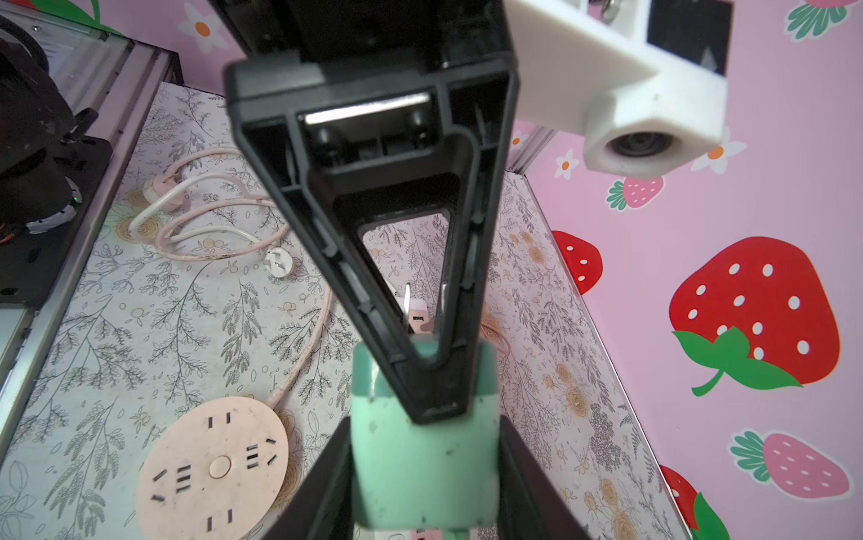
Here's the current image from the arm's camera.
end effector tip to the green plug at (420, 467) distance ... 17 millimetres
